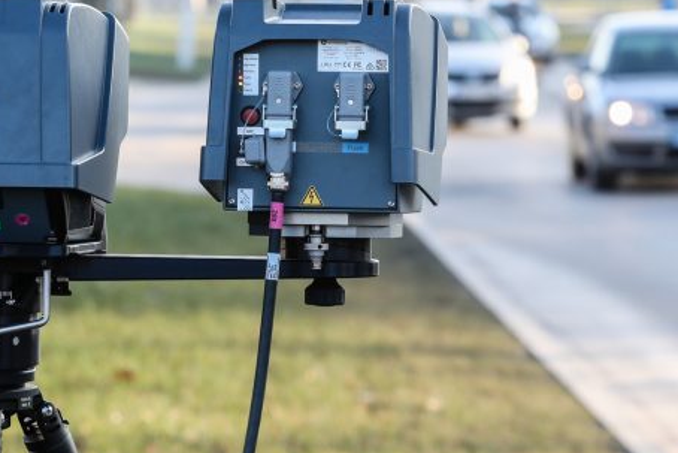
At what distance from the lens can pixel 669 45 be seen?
22255mm

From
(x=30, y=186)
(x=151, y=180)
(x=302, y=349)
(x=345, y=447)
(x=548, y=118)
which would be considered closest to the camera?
(x=30, y=186)

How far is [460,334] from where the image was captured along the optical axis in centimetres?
1176

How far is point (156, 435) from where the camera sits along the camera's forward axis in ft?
27.3

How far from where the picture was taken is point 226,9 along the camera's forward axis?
3.21 meters

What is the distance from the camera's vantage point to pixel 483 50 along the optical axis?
30.9m

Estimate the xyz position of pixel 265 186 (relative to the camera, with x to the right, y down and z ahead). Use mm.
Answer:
(-101, -55, 3223)

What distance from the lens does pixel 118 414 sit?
871 cm

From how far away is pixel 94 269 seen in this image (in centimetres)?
329

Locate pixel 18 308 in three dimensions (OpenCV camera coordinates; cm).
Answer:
(-44, 11, 325)

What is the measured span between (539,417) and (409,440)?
36.1 inches

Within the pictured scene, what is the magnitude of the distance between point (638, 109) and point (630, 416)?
11.7m

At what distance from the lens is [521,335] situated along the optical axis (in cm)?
1180

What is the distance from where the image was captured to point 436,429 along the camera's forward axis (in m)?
8.75

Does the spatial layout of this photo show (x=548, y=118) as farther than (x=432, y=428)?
Yes

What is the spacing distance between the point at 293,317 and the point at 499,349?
53.8 inches

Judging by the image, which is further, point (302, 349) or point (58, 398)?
point (302, 349)

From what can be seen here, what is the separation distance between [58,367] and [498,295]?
4.38m

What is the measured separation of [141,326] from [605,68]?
11.5m

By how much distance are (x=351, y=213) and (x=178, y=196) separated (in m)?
16.6

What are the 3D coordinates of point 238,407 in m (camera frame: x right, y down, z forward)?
(-0.38, 0.69, 8.98)

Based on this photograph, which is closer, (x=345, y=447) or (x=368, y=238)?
(x=368, y=238)

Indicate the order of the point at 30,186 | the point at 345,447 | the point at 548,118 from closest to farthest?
the point at 30,186 < the point at 345,447 < the point at 548,118
